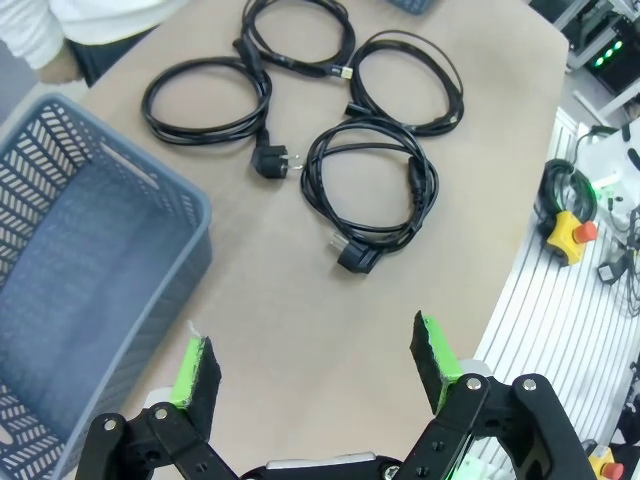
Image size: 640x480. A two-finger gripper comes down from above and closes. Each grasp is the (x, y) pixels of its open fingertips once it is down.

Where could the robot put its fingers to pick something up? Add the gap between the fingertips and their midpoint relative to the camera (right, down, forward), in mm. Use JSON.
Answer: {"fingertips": [[242, 166], [295, 166]], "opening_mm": 59, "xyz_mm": [-58, -88, 395]}

